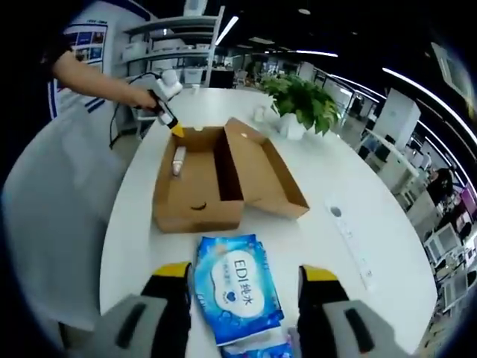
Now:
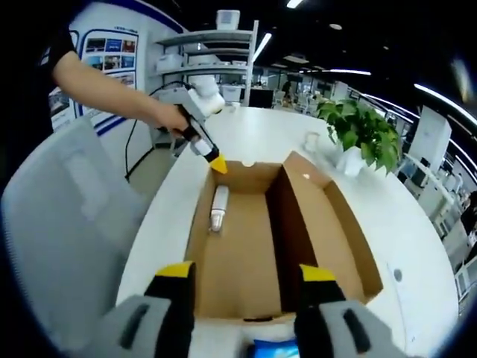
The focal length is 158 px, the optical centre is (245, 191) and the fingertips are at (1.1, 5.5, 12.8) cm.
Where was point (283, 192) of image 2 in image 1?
[225, 148]
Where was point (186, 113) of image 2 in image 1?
[155, 96]
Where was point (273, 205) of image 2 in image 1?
[218, 158]
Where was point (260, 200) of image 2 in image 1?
[209, 155]
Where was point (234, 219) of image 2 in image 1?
[190, 169]
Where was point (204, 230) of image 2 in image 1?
[168, 174]
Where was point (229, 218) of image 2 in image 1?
[186, 168]
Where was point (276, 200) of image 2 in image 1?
[221, 155]
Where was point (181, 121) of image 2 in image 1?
[151, 101]
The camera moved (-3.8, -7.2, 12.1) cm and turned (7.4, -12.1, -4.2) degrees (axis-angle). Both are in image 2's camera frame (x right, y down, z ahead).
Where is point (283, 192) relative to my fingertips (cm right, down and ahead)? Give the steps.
In image 1: (225, 148)
Lens distortion: too large to triangulate
Depth by eye: about 30.6 cm
Right of the camera: about 7.6 cm
Down from the camera: about 0.2 cm
From the fingertips = (right, down, depth) - fingertips = (7.6, 0.2, 30.6) - (1.1, 5.5, 12.8) = (6.5, -5.3, 17.8) cm
Is that point where the fingertips would close? no
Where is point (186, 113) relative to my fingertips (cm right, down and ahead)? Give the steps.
In image 1: (155, 96)
Lens distortion: too large to triangulate
Depth by eye: about 24.6 cm
Right of the camera: about -10.6 cm
Down from the camera: about -14.2 cm
From the fingertips = (right, down, depth) - fingertips = (-10.6, -14.2, 24.6) - (1.1, 5.5, 12.8) = (-11.7, -19.7, 11.8) cm
Is that point where the fingertips would close? no
